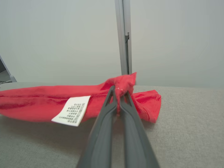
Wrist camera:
The distance from the camera to the surface at column 21, row 26 is 72.3 centimetres.
Between the surface at column 181, row 135 and the surface at column 142, row 51, the lens is nearest to the surface at column 181, row 135.
Between the surface at column 86, row 25 and the surface at column 29, row 124, the one closer to the camera is the surface at column 29, row 124.
The camera sees the surface at column 64, row 14 at a depth of 60.5 centimetres.
Looking through the camera, the surface at column 198, row 40 is about 48.1 centimetres away.
The 3D distance between the surface at column 181, row 135 and the surface at column 21, row 26 comes to 98.5 centimetres.
